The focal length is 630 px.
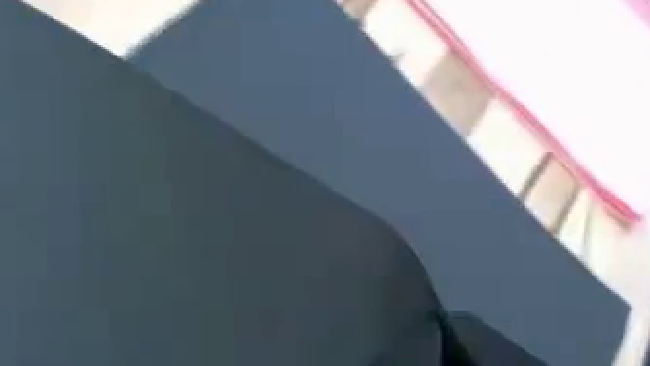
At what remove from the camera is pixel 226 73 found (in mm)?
328

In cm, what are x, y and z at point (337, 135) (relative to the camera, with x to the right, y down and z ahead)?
(0.8, -2.6, 34.9)

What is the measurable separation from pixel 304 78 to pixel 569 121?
21.6 cm

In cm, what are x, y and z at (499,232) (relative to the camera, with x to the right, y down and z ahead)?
(10.8, 3.1, 38.3)

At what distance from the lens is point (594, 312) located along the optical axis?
39.7 cm

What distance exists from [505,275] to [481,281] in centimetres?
2.0

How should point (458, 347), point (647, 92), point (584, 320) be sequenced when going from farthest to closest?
point (647, 92) → point (584, 320) → point (458, 347)

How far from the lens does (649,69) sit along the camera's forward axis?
531mm

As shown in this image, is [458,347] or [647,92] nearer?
[458,347]

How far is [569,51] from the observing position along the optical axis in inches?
19.31

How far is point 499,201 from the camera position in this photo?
0.393 meters

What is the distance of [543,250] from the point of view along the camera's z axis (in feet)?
1.301

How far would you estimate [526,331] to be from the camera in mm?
365

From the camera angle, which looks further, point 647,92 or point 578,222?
point 647,92

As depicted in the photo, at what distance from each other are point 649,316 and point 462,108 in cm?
19.2

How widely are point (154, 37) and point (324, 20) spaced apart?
105 mm

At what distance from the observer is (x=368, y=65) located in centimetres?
38.2

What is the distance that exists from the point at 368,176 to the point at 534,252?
4.95 inches

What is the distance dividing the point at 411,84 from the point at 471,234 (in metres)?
0.100

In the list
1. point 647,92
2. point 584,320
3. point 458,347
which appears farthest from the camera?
point 647,92

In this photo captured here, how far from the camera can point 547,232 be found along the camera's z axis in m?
0.403

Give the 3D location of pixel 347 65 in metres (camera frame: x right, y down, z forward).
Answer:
(0.014, -0.068, 0.372)

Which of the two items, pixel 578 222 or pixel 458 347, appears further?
pixel 578 222
